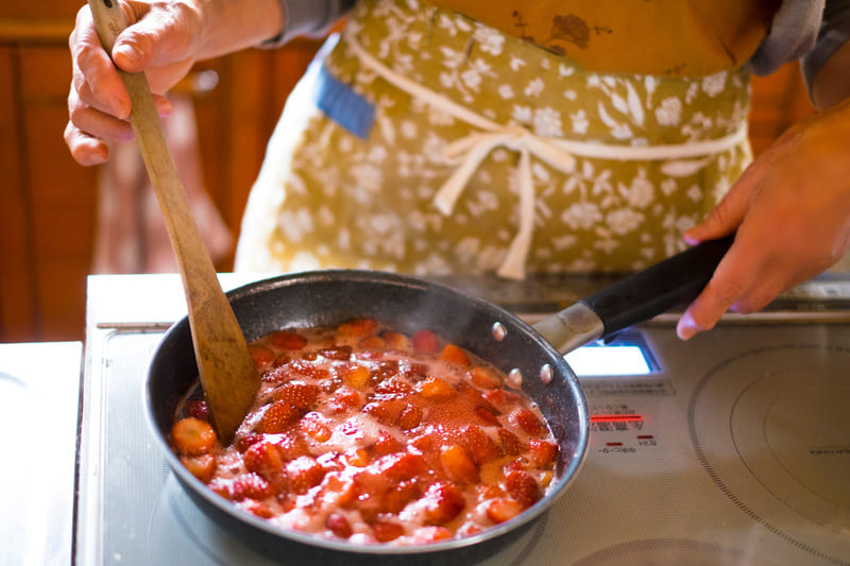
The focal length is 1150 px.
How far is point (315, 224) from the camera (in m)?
0.978
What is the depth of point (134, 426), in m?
0.697
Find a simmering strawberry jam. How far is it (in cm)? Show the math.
Pixel: (375, 440)
Edge pixels: (174, 427), (557, 449)
Size in pixels = √((557 - 174)² + (449 - 427)²) = 384 px
Actual size ≈ 22.9 cm
Depth = focal length · actual size / size in pixels = 1150 · 22.9 / 384 = 68.6 cm
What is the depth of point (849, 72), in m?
0.853
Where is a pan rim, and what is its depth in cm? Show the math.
Pixel: (349, 546)
Edge pixels: (145, 399), (588, 438)
Size in pixels = √((588 - 145)² + (438 - 399)²) = 445 px
Actual size ≈ 23.6 cm
Depth = focal length · actual size / size in pixels = 1150 · 23.6 / 445 = 61.0 cm
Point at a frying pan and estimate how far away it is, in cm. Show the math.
Pixel: (461, 331)
Edge pixels: (155, 438), (712, 272)
Size in pixels = √((712 - 155)² + (438 - 272)²) = 581 px
Actual size ≈ 37.8 cm
Depth = focal length · actual size / size in pixels = 1150 · 37.8 / 581 = 74.8 cm
